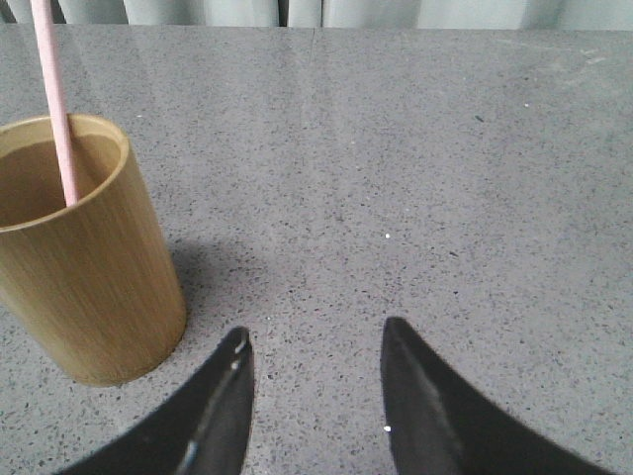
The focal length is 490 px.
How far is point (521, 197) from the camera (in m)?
0.379
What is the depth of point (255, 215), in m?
0.371
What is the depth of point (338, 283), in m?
0.325
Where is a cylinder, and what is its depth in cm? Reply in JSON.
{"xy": [89, 288], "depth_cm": 21.8}
